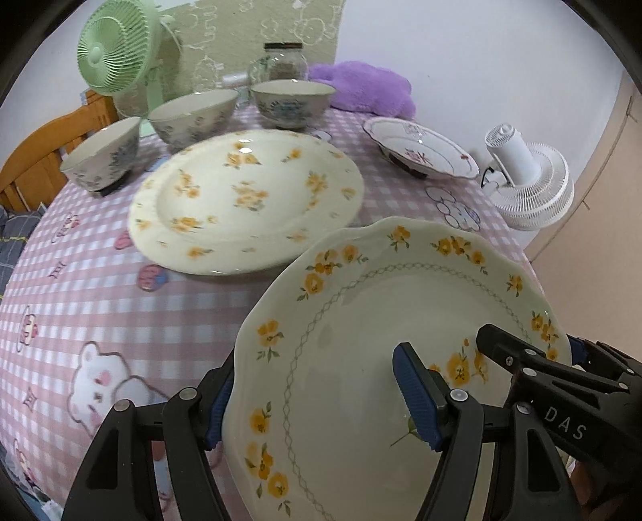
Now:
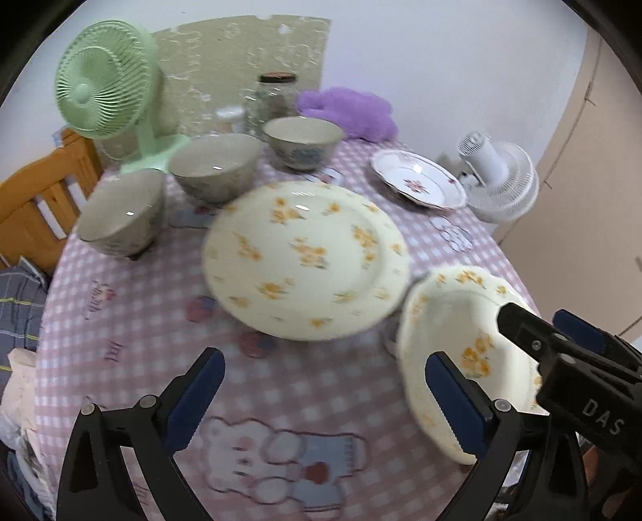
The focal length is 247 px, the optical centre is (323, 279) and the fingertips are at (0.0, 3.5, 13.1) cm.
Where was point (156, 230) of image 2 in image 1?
[122, 168]
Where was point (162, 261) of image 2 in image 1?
[122, 197]
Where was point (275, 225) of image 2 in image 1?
[227, 168]
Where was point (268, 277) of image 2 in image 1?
[194, 213]
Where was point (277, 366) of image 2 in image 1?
[160, 303]
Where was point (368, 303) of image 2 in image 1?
[272, 242]
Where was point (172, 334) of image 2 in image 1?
[99, 258]
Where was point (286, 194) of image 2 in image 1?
[249, 140]
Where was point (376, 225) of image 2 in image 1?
[335, 169]
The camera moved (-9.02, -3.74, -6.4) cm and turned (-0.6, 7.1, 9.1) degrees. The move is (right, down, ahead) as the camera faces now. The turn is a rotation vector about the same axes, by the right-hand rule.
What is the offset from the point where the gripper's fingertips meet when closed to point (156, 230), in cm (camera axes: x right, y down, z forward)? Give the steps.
Same point in image 1: (122, 168)
Lens distortion: too large to triangulate
Estimated depth: about 22.6 cm
Right of the camera: about -18.7 cm
Down from the camera: about -5.6 cm
From the fingertips = (right, down, depth) - fingertips = (-18.7, -5.6, 22.6) - (0.0, 3.5, 13.1) = (-18.7, -9.1, 9.5) cm
Is that point where the fingertips would close? no
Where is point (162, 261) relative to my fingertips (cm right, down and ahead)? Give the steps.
Same point in image 1: (122, 197)
Lens distortion: too large to triangulate
Estimated depth: about 23.9 cm
Right of the camera: about -18.5 cm
Down from the camera: about -2.2 cm
From the fingertips = (right, down, depth) - fingertips = (-18.5, -2.2, 23.9) - (0.0, 3.5, 13.1) = (-18.5, -5.7, 10.8) cm
Is that point where the fingertips would close? no
